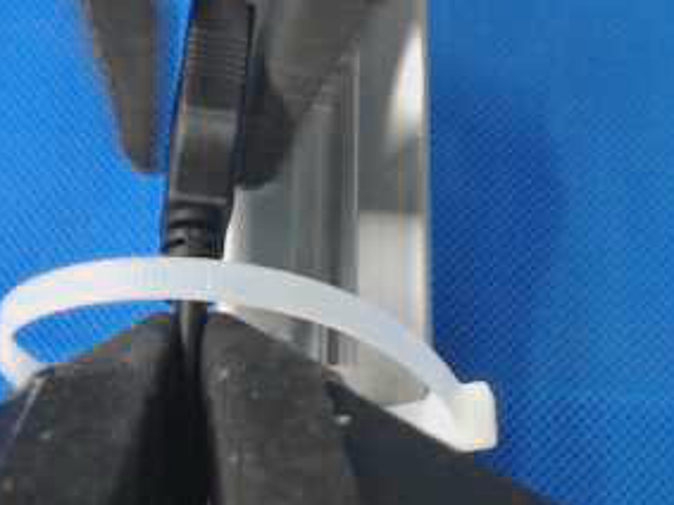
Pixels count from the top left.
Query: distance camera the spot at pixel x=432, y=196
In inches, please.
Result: 10.1
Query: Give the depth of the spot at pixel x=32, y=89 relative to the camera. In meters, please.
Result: 0.262
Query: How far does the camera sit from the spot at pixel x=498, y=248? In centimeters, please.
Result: 25.3
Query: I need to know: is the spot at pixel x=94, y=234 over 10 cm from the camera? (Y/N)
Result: Y
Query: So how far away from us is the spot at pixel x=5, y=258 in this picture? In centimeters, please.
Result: 24.7
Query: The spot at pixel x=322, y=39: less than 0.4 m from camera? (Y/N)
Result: Y
